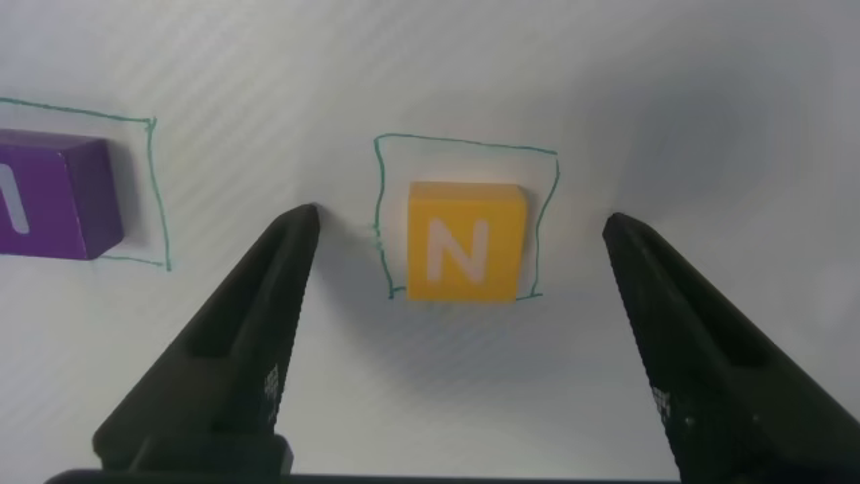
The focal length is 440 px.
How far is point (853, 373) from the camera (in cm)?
15.2
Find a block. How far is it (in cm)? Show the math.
Location: (61, 223)
Edges: (61, 135), (61, 257)
Span in pixels = 257 - 135 = 122 px
Physical span ≈ 3.1 cm
Depth = focal length · physical span / span in pixels = 440 · 3.1 / 122 = 11.2 cm
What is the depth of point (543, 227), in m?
0.13
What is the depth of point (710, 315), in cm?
9.0
